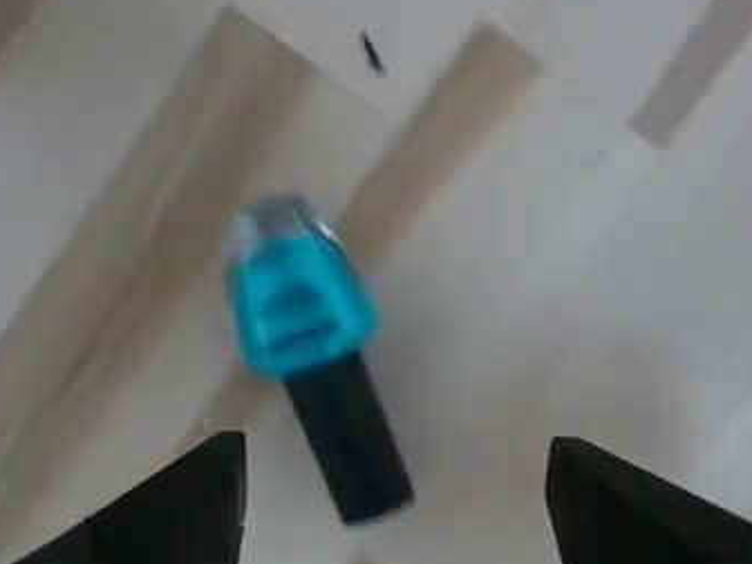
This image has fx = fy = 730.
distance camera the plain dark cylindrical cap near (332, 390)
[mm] Around 136 mm
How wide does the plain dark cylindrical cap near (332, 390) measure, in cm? Around 1.5 cm
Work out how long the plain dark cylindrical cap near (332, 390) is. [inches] Around 1.2 in
